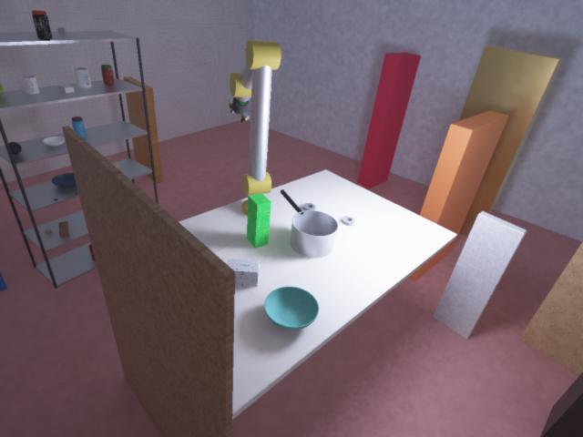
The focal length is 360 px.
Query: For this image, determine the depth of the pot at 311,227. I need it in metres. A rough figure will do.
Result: 1.7 m
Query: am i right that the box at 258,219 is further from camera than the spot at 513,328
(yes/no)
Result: no
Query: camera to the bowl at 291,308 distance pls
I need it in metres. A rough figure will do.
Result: 1.3 m
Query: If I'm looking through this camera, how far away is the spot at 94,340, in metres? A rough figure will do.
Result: 2.1 m
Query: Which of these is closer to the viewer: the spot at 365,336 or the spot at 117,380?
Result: the spot at 117,380
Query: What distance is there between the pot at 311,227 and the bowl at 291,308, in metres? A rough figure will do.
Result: 0.5 m
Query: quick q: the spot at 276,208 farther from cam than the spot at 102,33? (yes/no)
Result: no
